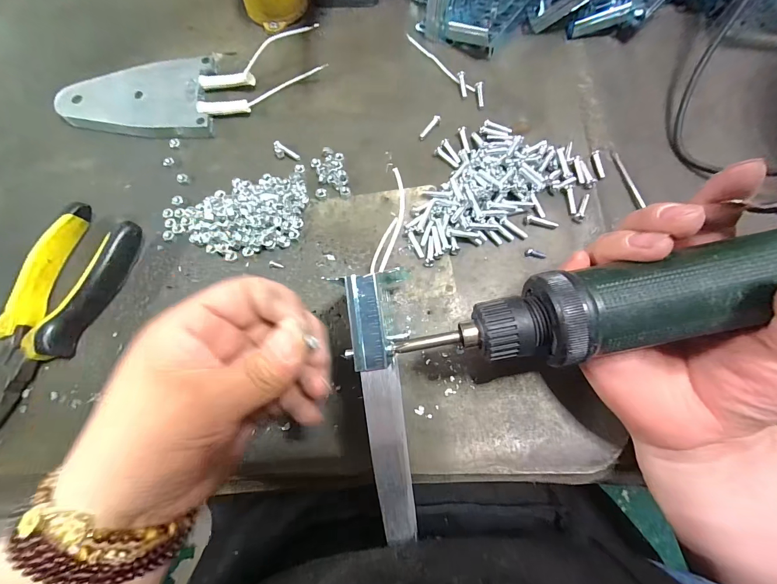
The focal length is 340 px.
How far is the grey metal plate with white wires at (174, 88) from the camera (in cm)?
28.4
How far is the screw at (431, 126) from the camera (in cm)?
27.9
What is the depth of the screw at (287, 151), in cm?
27.5
